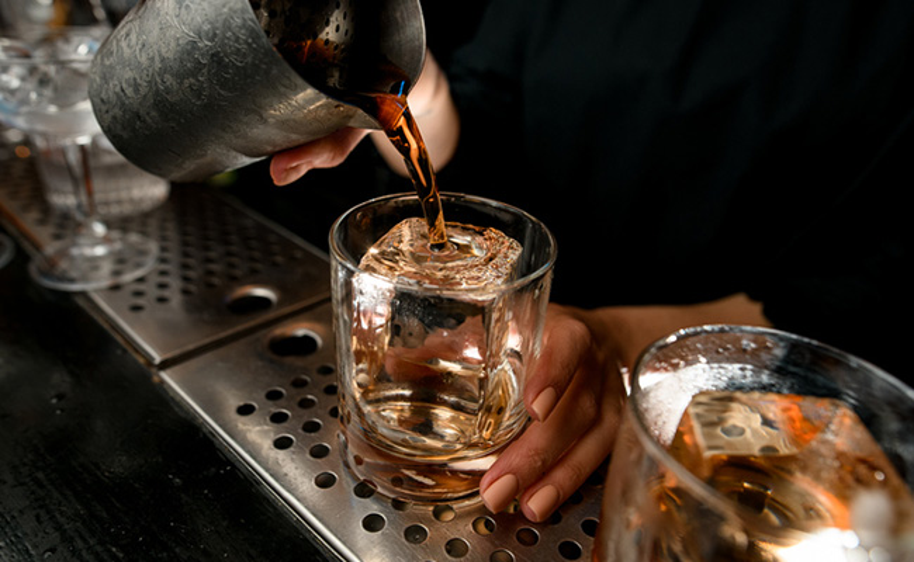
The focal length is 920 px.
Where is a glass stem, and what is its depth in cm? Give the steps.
Pixel: (83, 188)
Edges: (73, 142), (93, 238)
Apparent size = √((93 − 73)² + (238 − 142)²) = 98 px
Actual size ≈ 5.6 cm
Distance from the camera = focal length × actual size ÷ apparent size = 920 × 5.6 ÷ 98 = 52.6 cm
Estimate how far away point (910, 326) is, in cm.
53.7
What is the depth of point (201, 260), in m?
0.517
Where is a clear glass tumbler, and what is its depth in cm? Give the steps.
Pixel: (435, 351)
Edges: (415, 500), (454, 194)
Apparent size = √((454 − 415)² + (500 − 194)²) = 308 px
Actual size ≈ 11.4 cm
Distance from the camera = focal length × actual size ÷ apparent size = 920 × 11.4 ÷ 308 = 34.1 cm
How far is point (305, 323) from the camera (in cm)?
45.9
